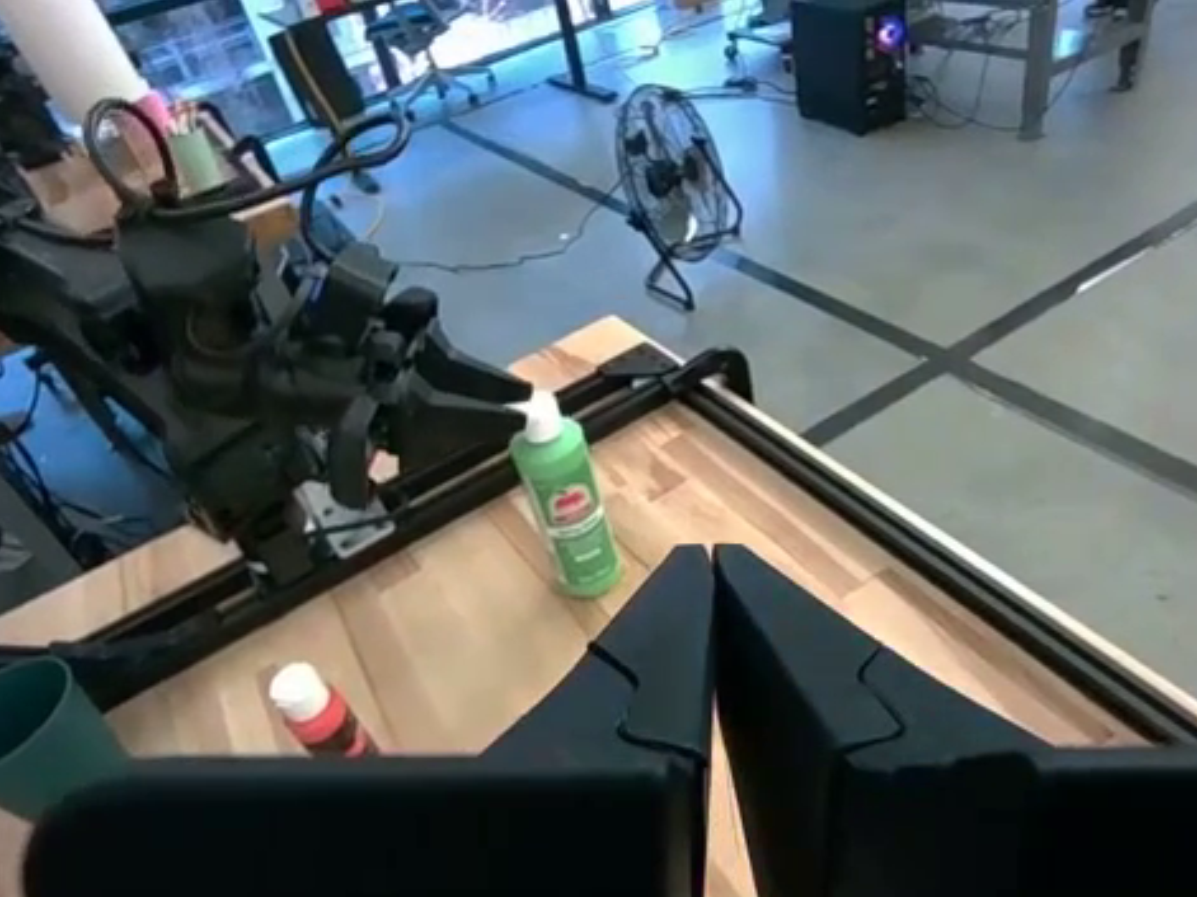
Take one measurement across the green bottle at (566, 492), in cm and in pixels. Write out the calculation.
Real size ≈ 4.6 cm
Edge pixels: (531, 505), (596, 482)
Size in the image = √((596 − 531)² + (505 − 482)²) = 69 px
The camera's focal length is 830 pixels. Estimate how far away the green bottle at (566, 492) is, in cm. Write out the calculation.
Depth = focal length × real size / size in the image = 830 × 4.6 / 69 = 55.3 cm
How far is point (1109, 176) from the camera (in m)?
2.77
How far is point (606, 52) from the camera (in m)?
5.13
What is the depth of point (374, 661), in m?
0.60
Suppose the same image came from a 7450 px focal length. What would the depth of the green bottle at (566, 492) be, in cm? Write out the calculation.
Depth = focal length × real size / size in the image = 7450 × 4.6 / 69 = 496.7 cm
